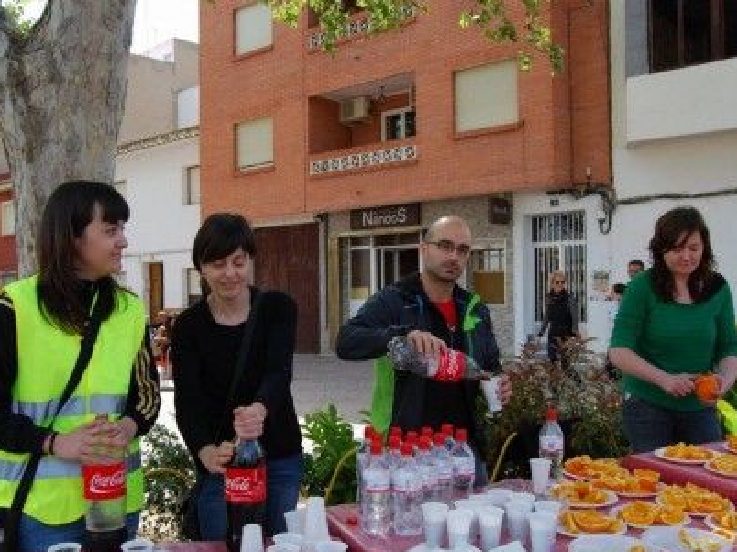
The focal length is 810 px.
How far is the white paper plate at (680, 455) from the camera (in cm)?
363.3
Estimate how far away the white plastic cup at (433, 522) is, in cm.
249.8
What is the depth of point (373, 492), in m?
2.686
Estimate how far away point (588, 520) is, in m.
2.711
